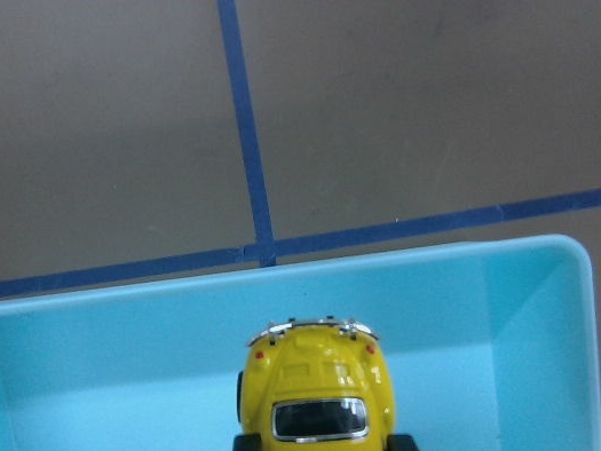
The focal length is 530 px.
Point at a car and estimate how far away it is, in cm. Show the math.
Location: (317, 395)
Edge pixels: (243, 433), (392, 433)
Apparent size = 392 − 243 = 149 px
True size ≈ 4.5 cm
Distance = focal length × true size / apparent size = 530 × 4.5 / 149 = 16.0 cm
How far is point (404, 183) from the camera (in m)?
0.302
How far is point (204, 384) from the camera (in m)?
0.319
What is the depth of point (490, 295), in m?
0.303
